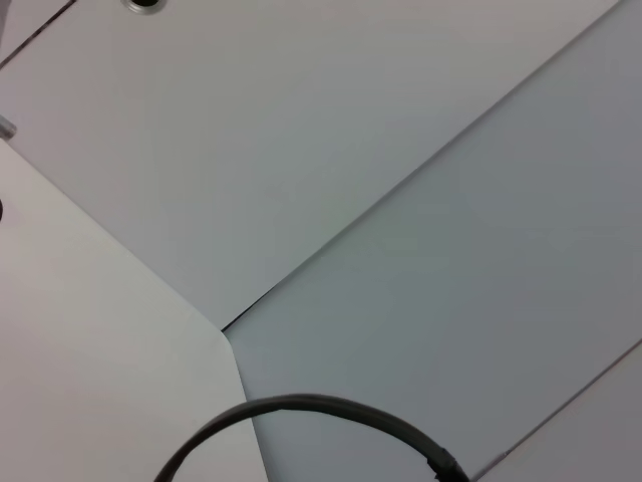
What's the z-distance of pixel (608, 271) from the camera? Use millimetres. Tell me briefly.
Pixel (608, 271) has a depth from the camera of 538 millimetres.
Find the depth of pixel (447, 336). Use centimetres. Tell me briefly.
The depth of pixel (447, 336) is 60 centimetres.
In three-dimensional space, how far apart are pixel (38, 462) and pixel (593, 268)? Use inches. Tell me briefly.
The direct distance between pixel (38, 462) and pixel (593, 268) works out to 18 inches.
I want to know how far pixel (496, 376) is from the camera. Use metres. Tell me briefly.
Pixel (496, 376) appears at a camera distance of 0.54 metres.
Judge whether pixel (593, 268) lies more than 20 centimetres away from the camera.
yes
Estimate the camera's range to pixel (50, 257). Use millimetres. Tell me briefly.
Pixel (50, 257) lies at roughly 544 millimetres from the camera.
